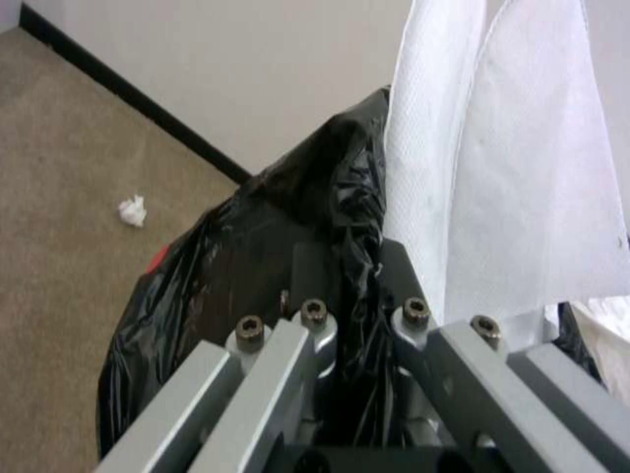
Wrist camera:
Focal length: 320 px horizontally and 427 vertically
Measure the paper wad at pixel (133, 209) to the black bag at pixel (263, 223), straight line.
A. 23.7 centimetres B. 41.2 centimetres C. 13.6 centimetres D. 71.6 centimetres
D. 71.6 centimetres

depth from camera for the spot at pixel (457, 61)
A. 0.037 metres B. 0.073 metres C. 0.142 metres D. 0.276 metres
C. 0.142 metres

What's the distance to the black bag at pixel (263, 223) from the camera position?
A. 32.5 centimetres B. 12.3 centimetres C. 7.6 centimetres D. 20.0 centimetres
B. 12.3 centimetres

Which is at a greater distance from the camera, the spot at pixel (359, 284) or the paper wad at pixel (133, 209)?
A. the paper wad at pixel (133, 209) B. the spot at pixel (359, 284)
A. the paper wad at pixel (133, 209)

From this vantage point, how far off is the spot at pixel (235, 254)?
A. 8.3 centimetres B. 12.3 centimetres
B. 12.3 centimetres

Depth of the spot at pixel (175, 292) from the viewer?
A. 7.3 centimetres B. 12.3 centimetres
B. 12.3 centimetres

